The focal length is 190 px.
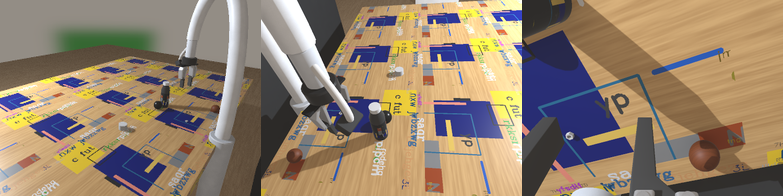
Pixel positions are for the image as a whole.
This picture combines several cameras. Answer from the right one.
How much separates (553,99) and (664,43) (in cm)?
15.2

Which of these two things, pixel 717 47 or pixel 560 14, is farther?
pixel 717 47

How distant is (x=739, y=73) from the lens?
0.208 metres

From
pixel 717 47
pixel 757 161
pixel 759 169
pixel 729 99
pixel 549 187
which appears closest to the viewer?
pixel 717 47

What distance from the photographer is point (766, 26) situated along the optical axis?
182 mm

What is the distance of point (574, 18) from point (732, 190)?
50.1cm

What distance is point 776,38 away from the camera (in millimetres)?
187

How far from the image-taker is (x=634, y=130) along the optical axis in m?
0.257

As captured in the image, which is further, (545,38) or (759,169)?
(759,169)

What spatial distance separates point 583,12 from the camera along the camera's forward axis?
0.595 ft

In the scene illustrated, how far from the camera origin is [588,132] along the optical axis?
0.858 feet

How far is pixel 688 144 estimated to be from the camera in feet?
0.876

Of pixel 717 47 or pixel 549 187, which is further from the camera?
pixel 549 187

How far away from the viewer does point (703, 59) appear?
0.201 metres

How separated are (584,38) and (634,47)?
5.2cm

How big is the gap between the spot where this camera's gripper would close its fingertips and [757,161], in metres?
0.263

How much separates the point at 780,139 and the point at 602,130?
0.241m

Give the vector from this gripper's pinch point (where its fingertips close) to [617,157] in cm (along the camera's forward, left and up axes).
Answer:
(17.6, 2.3, -7.1)

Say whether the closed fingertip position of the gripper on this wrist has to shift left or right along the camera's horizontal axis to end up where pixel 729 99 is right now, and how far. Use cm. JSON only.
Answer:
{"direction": "right", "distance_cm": 12.3}

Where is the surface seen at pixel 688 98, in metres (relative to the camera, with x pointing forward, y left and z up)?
(0.228, -0.043, -0.001)

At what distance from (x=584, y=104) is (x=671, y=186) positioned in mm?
411

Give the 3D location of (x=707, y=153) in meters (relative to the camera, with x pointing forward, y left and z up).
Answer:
(0.230, -0.067, -0.068)

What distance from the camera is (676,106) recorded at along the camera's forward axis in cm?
23.4

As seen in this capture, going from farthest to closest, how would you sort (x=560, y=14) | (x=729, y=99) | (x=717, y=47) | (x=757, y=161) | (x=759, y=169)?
(x=759, y=169), (x=757, y=161), (x=729, y=99), (x=717, y=47), (x=560, y=14)

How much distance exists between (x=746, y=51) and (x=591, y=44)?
0.161 meters

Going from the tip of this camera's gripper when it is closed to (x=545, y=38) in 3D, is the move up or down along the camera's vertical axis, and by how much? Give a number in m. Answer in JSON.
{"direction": "up", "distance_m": 0.081}

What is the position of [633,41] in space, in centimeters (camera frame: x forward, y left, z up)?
(19.4, 2.0, 5.8)
